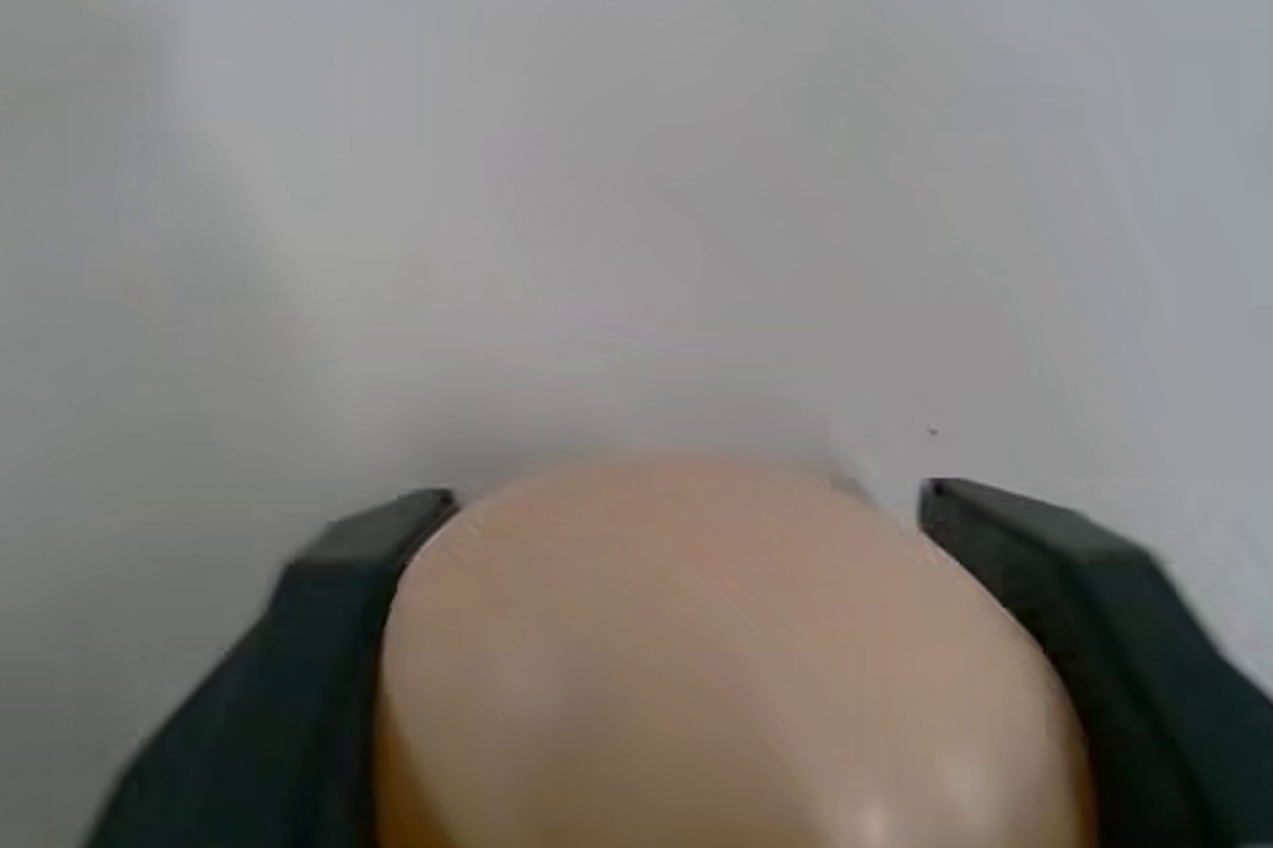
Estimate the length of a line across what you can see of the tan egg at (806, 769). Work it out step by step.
Physical size: about 4.5 cm
Edges: (377, 769), (1085, 769)
Size in the image = 1085 - 377 = 708 px
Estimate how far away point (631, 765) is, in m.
0.062
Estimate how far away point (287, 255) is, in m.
0.134
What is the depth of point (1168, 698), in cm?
6.2
